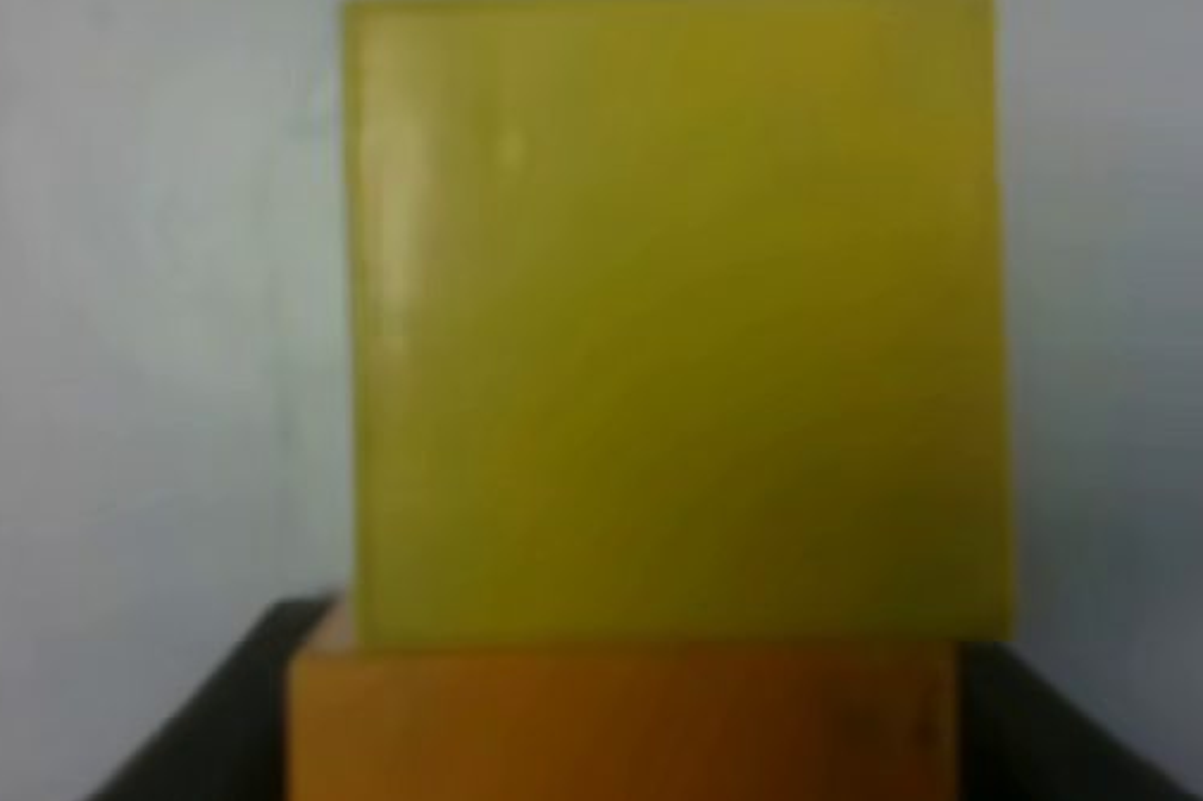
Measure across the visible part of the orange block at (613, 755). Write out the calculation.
Real size ≈ 4.2 cm
Opposite edges: (289, 755), (956, 755)
Size in pixels = 956 - 289 = 667 px
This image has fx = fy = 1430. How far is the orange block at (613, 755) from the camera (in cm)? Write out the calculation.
Depth = focal length · real size / size in pixels = 1430 · 4.2 / 667 = 9.0 cm
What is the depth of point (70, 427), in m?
0.12
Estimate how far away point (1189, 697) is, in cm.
12.1
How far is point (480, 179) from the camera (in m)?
0.09
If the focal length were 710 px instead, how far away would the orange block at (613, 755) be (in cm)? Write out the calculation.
Depth = focal length · real size / size in pixels = 710 · 4.2 / 667 = 4.5 cm
